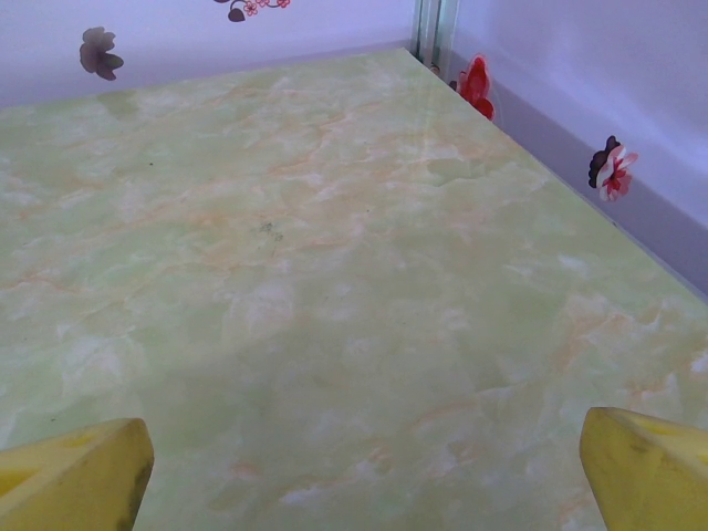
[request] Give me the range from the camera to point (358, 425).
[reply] 17 cm
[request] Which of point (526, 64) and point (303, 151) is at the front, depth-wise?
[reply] Point (303, 151)
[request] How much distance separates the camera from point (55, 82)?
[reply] 37 cm
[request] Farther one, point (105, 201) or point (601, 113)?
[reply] Point (601, 113)
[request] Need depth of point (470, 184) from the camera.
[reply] 28 cm
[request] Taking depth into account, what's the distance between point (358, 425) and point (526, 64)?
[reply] 34 cm
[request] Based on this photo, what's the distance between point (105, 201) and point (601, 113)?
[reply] 34 cm
